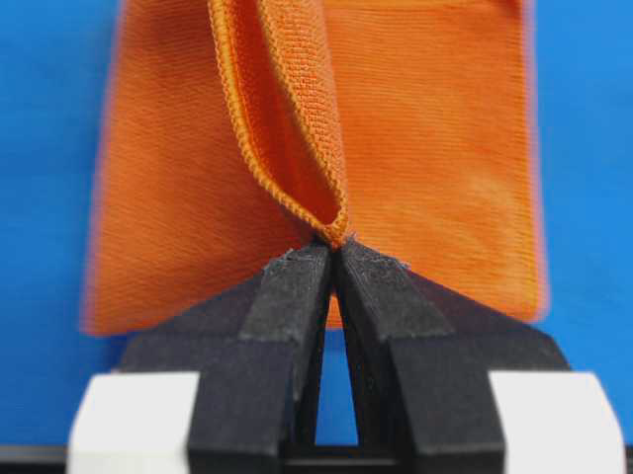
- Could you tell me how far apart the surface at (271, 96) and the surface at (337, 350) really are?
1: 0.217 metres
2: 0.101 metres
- 2
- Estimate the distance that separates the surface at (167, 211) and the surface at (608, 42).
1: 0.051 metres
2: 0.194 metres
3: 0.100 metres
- 2
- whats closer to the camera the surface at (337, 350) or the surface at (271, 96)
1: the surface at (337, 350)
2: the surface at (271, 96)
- 2
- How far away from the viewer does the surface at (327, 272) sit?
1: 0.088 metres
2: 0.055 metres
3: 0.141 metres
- 3
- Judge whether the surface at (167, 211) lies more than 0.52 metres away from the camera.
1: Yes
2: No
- 2
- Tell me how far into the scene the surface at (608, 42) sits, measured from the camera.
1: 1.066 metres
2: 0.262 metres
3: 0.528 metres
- 2
